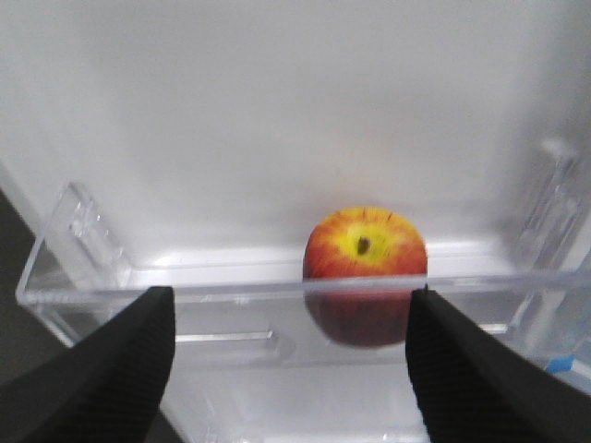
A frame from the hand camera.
Q: What is the distance between the camera and the surface at [135, 76]?
A. 13.5 cm
B. 5.4 cm
C. 8.5 cm
D. 21.5 cm
A: D
Q: For this image, determine the depth of the surface at [201, 87].
A. 12.6 cm
B. 21.8 cm
C. 37.6 cm
A: B
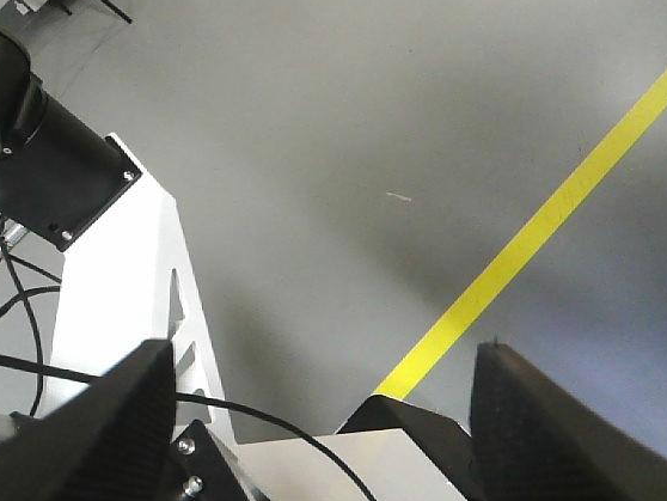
Q: What is the distance between the camera and the surface at [654, 122]?
A. 70.2 cm
B. 115.7 cm
C. 42.6 cm
A: B
Q: For this image, determine the depth of the surface at [265, 330].
A. 69.6 cm
B. 136.4 cm
C. 97.4 cm
A: B
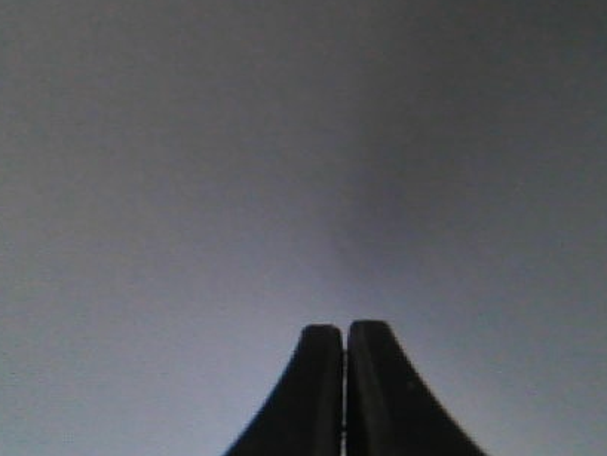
Q: What is the distance between the camera and the surface at [310, 73]?
A. 5.9 cm
B. 23.0 cm
C. 45.4 cm
D. 11.7 cm
A: D
Q: For this image, determine the depth of the surface at [25, 128].
A. 13.0 cm
B. 6.2 cm
C. 2.9 cm
A: A
